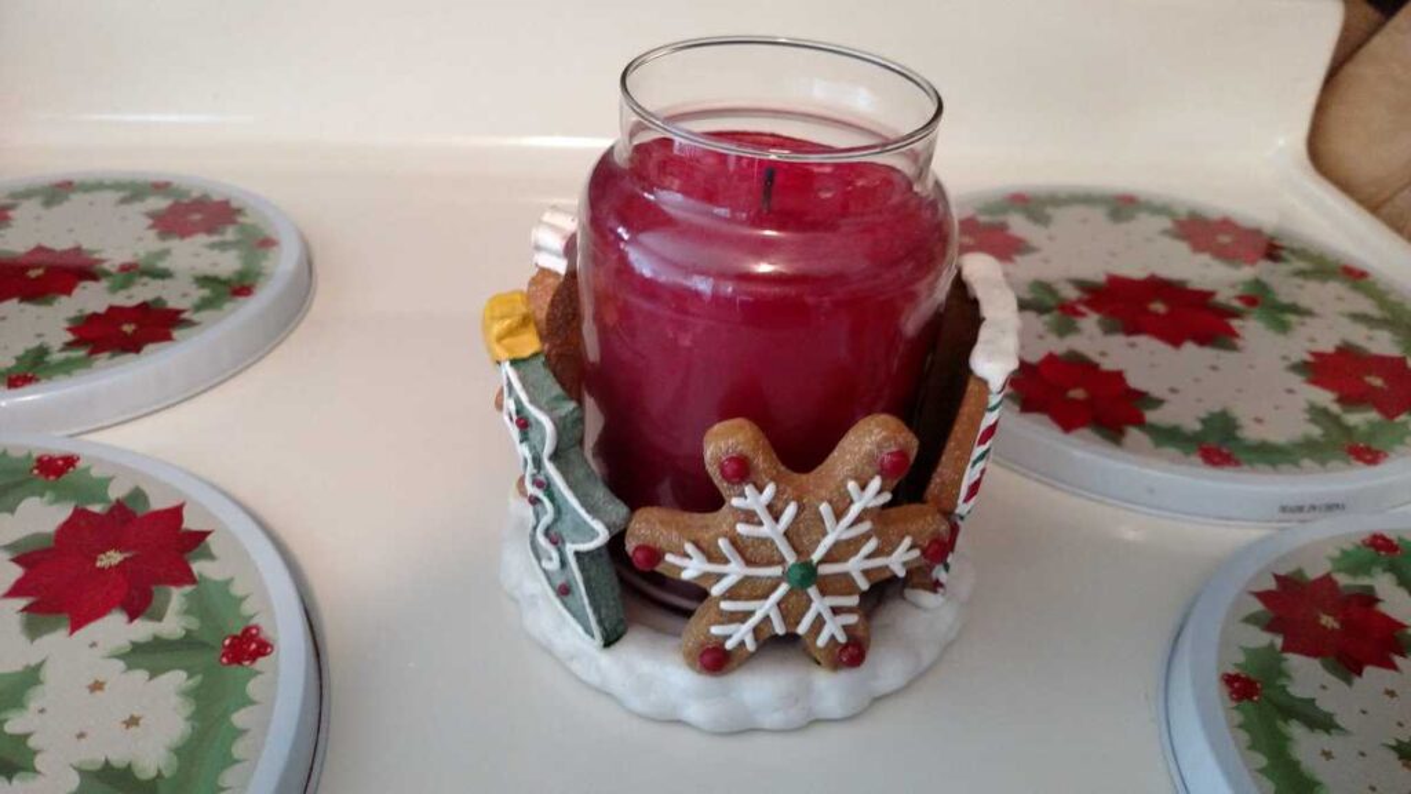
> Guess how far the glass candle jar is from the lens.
372 mm.
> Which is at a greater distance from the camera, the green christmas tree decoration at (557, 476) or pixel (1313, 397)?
Pixel (1313, 397).
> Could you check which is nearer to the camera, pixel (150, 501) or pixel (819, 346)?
Pixel (819, 346).
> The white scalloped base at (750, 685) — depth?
406 mm.
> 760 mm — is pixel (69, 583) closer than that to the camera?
Yes.
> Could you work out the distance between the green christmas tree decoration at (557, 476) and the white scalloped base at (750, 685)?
80 mm.
